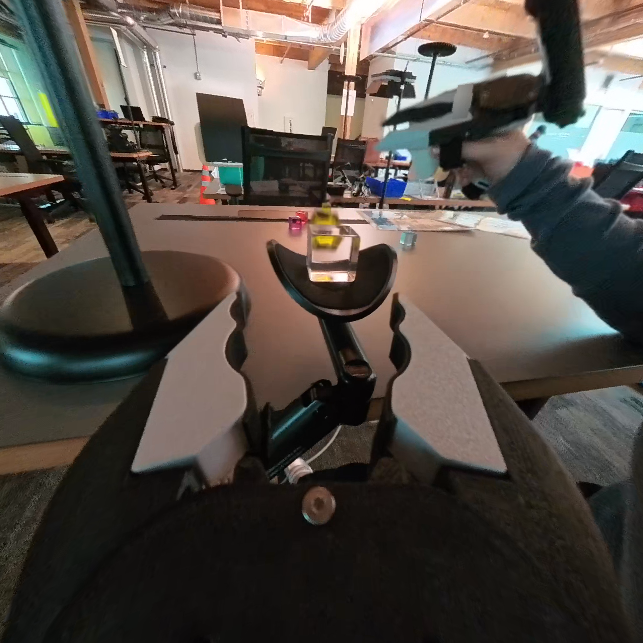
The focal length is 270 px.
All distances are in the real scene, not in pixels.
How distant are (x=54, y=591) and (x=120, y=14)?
26.202 ft

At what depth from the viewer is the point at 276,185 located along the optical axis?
1441 millimetres

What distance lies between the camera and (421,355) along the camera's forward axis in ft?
0.30

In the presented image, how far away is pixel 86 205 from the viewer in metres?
3.38

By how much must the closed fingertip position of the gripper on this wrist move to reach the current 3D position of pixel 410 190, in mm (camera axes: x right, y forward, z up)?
(697, 1963, 1013)

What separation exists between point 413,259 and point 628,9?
797.3 centimetres

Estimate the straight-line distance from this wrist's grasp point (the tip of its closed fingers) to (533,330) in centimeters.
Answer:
32.7

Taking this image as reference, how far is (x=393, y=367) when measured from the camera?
0.27m

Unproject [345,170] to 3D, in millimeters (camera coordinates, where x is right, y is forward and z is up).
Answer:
(361, 4007, 2236)

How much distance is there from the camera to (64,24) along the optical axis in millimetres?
194

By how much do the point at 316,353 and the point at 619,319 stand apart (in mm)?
360

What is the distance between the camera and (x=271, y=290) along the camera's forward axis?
0.38m

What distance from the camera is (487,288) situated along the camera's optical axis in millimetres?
435

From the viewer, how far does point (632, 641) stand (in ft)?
0.53

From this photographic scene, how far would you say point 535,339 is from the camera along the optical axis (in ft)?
1.06

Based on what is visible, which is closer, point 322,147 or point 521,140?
point 521,140

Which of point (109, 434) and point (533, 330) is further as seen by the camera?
point (533, 330)

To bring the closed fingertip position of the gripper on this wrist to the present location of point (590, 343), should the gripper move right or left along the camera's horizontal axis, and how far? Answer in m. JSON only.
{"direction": "right", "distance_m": 0.323}

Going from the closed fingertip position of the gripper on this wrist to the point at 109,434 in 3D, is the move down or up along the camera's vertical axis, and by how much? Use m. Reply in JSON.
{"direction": "down", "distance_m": 0.043}

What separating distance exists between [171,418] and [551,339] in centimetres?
40.6

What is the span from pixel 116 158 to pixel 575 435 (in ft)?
16.89

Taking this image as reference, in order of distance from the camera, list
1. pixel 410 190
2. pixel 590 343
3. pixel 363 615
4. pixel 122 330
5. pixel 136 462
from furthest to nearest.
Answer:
1. pixel 410 190
2. pixel 590 343
3. pixel 122 330
4. pixel 136 462
5. pixel 363 615

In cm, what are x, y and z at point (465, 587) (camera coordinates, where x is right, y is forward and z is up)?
(2.2, 4.1, -4.0)

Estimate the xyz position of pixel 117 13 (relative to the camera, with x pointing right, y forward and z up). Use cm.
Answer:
(-356.1, 469.9, 536.4)

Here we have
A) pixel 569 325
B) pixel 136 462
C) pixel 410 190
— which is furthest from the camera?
pixel 410 190

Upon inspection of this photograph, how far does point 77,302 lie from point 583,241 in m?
0.54
